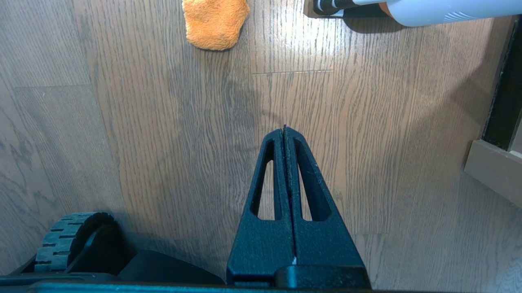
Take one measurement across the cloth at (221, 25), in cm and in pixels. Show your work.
Physical span ~ 8.0 cm
Endpoints: (185, 25), (242, 25)
Span in the image = 242 - 185 = 57 px
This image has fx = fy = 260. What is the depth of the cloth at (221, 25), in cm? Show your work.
Depth = focal length * physical span / span in the image = 260 * 8.0 / 57 = 36.5 cm
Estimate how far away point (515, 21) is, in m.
0.379
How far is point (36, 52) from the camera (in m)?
0.398
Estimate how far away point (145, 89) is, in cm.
41.7
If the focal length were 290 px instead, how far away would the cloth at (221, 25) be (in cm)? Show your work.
Depth = focal length * physical span / span in the image = 290 * 8.0 / 57 = 40.7 cm
